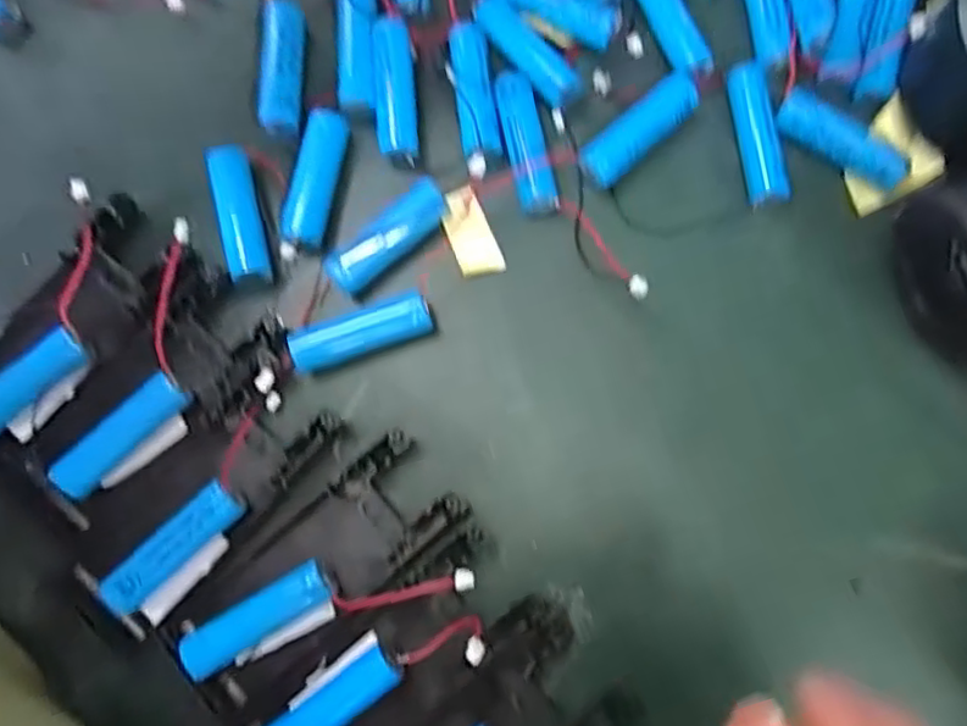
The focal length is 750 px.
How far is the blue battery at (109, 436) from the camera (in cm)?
25.8
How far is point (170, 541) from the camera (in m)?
0.24
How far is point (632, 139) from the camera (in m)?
0.27
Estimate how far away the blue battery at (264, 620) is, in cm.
24.5
